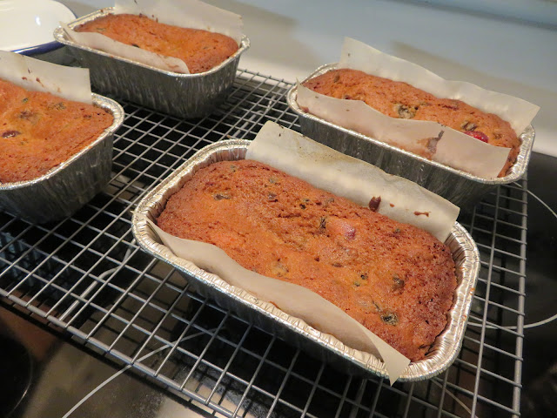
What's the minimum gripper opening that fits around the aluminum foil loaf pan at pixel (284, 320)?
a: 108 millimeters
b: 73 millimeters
a
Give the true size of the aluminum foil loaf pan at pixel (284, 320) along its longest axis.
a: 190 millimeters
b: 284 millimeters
a
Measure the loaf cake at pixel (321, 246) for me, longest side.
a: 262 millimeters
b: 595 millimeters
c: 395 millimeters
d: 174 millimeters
d
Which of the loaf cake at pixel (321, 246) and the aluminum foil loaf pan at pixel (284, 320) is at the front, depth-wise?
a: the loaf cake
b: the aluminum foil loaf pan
b
